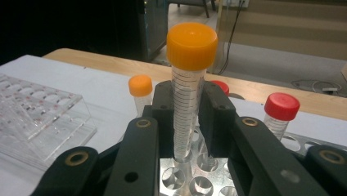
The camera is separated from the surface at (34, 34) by 93.8cm.
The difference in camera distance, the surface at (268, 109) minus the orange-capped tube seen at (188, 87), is 5.1cm.
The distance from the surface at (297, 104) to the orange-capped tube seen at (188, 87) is 9.2cm.
